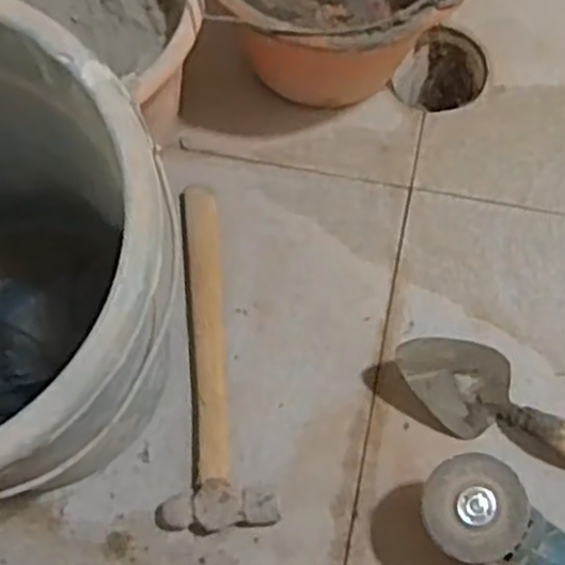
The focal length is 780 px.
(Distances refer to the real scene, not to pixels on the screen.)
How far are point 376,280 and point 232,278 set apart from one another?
0.441 feet

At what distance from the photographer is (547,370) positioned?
2.263ft

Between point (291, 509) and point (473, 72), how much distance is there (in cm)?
48.5

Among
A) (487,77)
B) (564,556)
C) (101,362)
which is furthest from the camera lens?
(487,77)

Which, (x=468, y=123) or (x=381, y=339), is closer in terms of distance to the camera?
(x=381, y=339)

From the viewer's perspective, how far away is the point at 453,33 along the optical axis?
33.16 inches

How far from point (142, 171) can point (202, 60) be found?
1.213 feet

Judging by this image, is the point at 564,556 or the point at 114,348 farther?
the point at 564,556

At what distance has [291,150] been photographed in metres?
0.794

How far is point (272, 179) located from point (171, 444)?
0.272 m

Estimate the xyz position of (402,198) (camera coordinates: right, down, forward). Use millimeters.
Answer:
(117, -80, 765)

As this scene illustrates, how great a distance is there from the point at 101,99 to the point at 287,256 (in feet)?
0.990

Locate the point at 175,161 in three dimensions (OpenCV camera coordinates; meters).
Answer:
(-0.100, -0.112, 0.777)

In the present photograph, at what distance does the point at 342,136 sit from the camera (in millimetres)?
802

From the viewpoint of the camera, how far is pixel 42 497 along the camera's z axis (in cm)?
68.1

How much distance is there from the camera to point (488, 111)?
804 mm

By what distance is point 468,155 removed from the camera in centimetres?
78.2

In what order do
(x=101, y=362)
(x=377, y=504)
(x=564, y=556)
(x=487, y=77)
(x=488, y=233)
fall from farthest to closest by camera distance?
(x=487, y=77)
(x=488, y=233)
(x=377, y=504)
(x=564, y=556)
(x=101, y=362)

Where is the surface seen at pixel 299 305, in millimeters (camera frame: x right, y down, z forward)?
(17, 23, 729)

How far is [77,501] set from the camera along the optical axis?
67.4cm

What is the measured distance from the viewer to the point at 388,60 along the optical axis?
0.753 meters

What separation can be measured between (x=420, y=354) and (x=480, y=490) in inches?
5.09

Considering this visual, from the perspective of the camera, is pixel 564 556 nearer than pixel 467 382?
Yes
